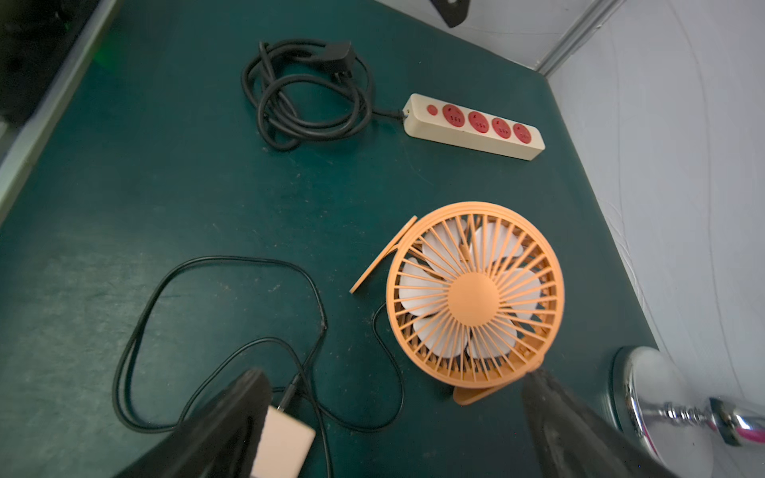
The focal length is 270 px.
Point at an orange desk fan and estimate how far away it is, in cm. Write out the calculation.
Location: (473, 295)
Opposite edges: (411, 359), (535, 228)
Apparent size = sqrt((535 - 411)**2 + (359 - 228)**2) = 180 px
True size ~ 12.2 cm
Depth = focal length * true size / apparent size = 270 * 12.2 / 180 = 18.3 cm
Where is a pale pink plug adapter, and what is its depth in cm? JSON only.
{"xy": [285, 442], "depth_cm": 18.1}
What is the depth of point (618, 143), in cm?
51.6
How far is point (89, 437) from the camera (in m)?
0.162
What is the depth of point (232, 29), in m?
0.333
